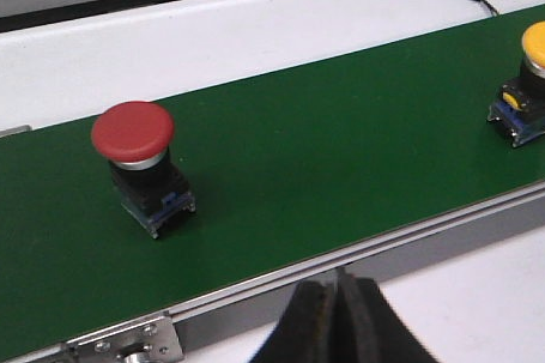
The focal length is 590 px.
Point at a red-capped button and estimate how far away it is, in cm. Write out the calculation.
Position in the image: (133, 132)
Opposite edges: (91, 131), (173, 131)
Size in the image = 173 - 91 = 82 px
Physical size ~ 3.7 cm
Distance from the camera = focal length * physical size / size in the image = 590 * 3.7 / 82 = 26.6 cm
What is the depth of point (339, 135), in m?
0.385
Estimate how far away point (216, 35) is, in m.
0.530
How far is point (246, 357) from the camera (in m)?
0.372
